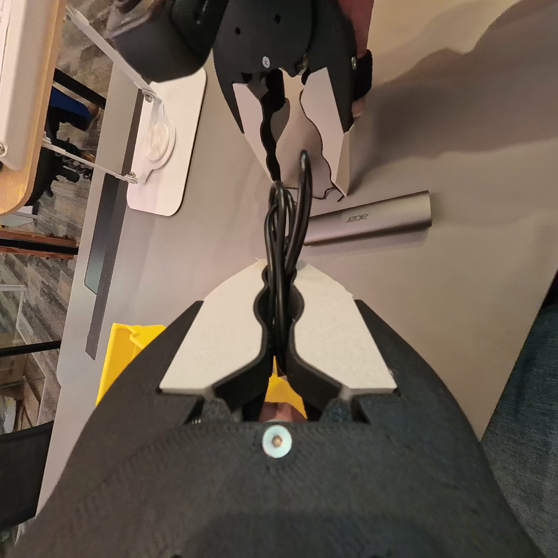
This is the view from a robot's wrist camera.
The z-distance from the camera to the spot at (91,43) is 2.331 meters.
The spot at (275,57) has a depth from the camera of 0.148 meters.
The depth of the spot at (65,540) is 0.037 meters.
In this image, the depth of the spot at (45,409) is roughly 2.469 meters.
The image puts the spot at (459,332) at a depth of 0.177 meters.
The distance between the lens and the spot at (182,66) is 0.097 meters.
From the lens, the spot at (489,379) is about 0.167 meters away.
